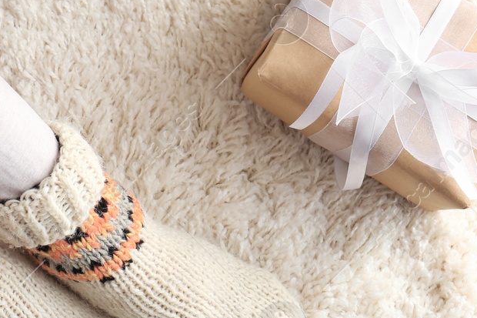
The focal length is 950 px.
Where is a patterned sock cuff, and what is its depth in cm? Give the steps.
Position in the image: (98, 239)
Edge pixels: (55, 276), (137, 202)
Size in pixels = √((137 - 55)² + (276 - 202)²) = 110 px
Real size ≈ 7.8 cm
Distance from the camera = focal length · real size / size in pixels = 950 · 7.8 / 110 = 67.4 cm
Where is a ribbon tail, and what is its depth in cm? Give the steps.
Position in the image: (448, 142)
Edge pixels: (425, 85), (471, 198)
Size in pixels = √((471 - 425)² + (198 - 85)²) = 122 px
Real size ≈ 8.8 cm
Distance from the camera = focal length · real size / size in pixels = 950 · 8.8 / 122 = 68.5 cm
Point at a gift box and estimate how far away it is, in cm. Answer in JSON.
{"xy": [399, 76], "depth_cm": 68.9}
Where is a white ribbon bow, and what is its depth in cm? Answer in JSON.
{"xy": [412, 82], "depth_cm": 69.3}
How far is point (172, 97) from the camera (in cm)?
78.5
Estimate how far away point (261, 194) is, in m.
0.786
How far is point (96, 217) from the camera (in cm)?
65.3
